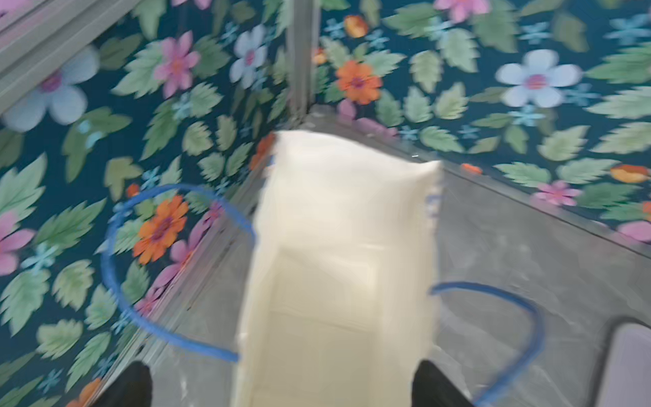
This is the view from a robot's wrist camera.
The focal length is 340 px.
point-to-point distance the surface at (7,391)–the surface at (77,100):
30.3 centimetres.
point-to-point distance the surface at (99,53)–the surface at (102,258):
22.6 centimetres.
point-to-point distance the surface at (615,381)–the surface at (489,120):
36.7 centimetres.
the surface at (99,53) distance from lens:
28.7 centimetres.
more distant of the surface at (615,381) / the surface at (7,391):
The surface at (615,381).
